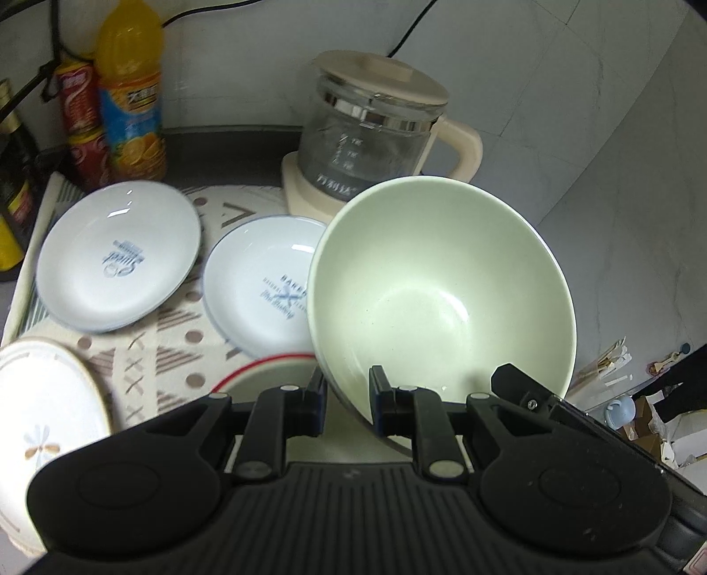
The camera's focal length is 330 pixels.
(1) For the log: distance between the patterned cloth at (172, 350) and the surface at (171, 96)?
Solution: 13.3 inches
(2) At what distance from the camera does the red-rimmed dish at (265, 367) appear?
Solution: 7.6 inches
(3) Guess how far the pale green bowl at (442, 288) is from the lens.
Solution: 7.8 inches
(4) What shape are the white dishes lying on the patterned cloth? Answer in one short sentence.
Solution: They are round.
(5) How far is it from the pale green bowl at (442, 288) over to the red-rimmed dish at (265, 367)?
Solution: 4.7 inches
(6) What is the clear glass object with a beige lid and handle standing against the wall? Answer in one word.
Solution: Kettle
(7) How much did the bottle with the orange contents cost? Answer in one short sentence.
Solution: I can't tell its price from the photo.
